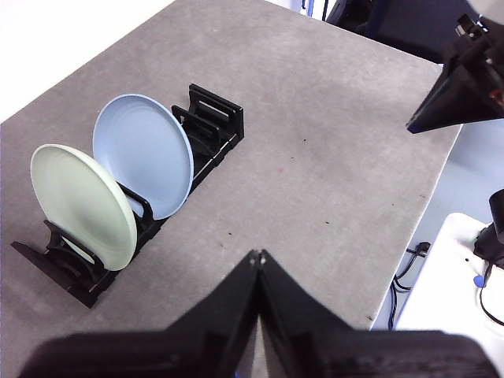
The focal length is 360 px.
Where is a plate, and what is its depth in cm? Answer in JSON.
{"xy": [81, 198], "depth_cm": 52.8}
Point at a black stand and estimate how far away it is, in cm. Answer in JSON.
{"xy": [221, 133], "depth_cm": 68.2}
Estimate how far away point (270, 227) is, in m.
0.601
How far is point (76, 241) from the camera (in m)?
0.506
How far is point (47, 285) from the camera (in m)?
0.547
